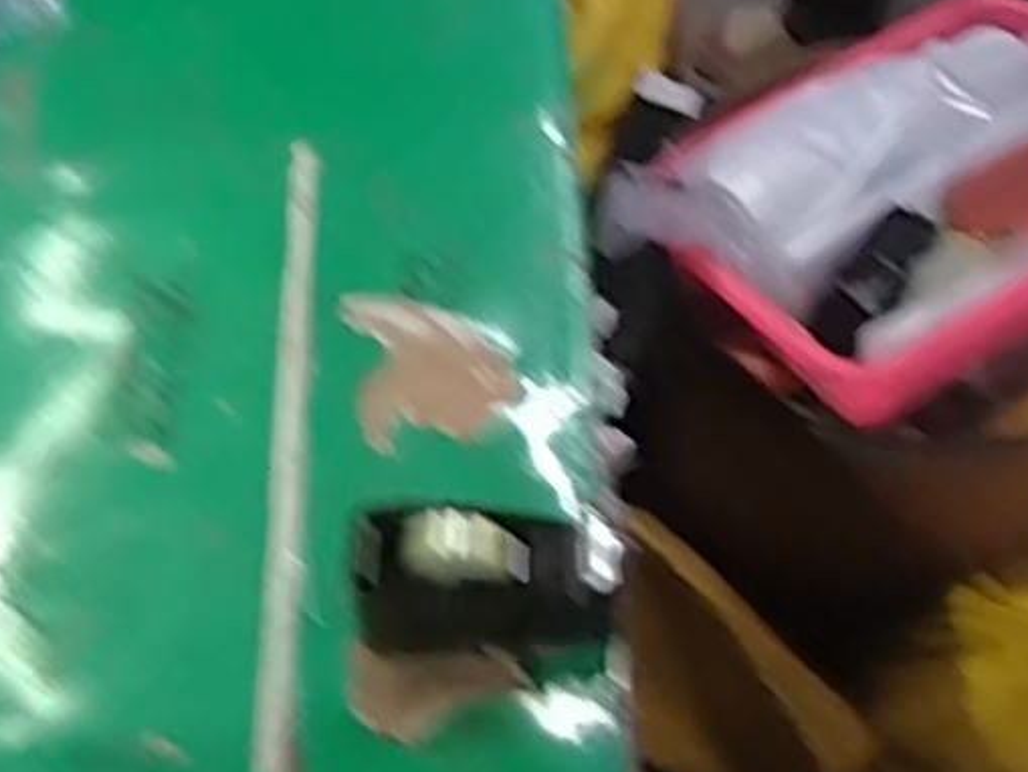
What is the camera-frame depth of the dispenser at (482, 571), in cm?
51.8
